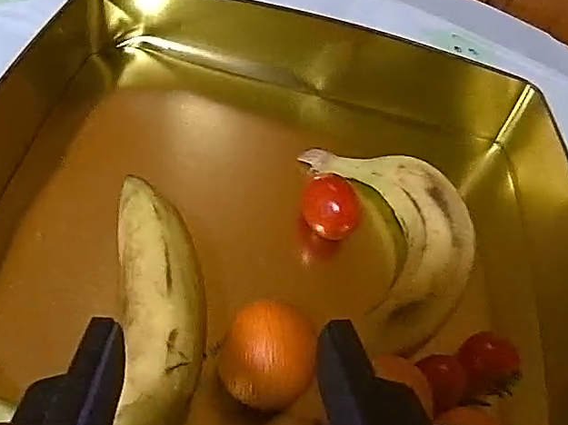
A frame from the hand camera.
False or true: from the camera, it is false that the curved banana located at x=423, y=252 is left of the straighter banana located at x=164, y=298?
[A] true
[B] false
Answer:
[A] true
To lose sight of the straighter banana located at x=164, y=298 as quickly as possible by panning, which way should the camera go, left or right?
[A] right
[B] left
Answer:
[A] right
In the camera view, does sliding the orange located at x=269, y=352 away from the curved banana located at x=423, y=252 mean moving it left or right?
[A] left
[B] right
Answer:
[A] left
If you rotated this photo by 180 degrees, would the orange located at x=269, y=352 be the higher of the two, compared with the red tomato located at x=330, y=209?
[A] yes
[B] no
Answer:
[A] yes
